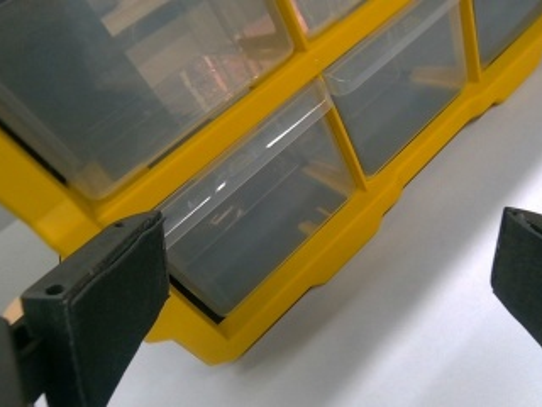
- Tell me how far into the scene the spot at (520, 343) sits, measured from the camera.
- 152 millimeters
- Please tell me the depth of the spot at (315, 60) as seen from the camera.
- 173 millimeters
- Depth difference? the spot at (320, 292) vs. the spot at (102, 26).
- 87 millimeters
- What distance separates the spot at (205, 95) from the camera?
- 159 millimeters
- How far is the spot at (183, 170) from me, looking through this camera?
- 157 millimeters
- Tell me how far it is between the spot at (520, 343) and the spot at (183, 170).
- 163 millimeters
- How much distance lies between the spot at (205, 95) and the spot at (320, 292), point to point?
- 131 millimeters
